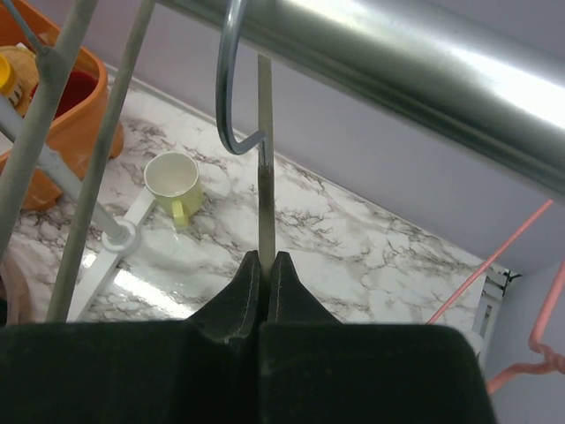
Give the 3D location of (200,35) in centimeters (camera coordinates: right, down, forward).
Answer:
(-13.5, -28.5, 55.1)

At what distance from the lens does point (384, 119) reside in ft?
1.66

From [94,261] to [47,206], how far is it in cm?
14.6

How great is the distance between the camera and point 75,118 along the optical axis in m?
0.51

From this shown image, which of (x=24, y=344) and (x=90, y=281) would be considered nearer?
(x=24, y=344)

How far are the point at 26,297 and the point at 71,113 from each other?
0.965 feet

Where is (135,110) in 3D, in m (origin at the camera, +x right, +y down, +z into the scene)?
(-0.311, -0.215, 0.718)

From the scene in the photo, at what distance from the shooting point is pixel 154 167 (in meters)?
0.54

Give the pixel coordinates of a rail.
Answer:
(424, 62)

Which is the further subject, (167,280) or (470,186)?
(167,280)

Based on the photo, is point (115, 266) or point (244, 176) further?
point (244, 176)

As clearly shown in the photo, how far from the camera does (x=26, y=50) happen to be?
67.9 cm

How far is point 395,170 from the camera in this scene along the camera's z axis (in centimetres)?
58.1

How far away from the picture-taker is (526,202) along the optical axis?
1.643 feet

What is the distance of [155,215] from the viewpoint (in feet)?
2.05

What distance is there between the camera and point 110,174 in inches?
25.68

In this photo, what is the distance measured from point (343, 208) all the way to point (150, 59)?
47.4 cm

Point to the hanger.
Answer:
[264,159]

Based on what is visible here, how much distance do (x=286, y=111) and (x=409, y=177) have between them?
0.24 metres
